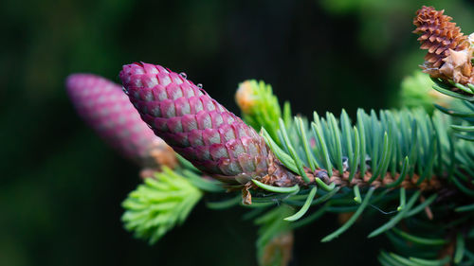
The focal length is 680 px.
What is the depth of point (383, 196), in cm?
19.9
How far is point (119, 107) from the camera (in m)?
0.23
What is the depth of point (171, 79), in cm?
17.3
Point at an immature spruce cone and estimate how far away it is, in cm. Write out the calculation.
Pixel: (196, 123)
Endpoints: (124, 68), (266, 174)
Apparent size = sqrt((266 - 124)^2 + (174 - 68)^2) = 177 px
Actual size: about 4.5 cm
Distance from the camera = focal length * actual size / apparent size = 680 * 4.5 / 177 = 17.3 cm
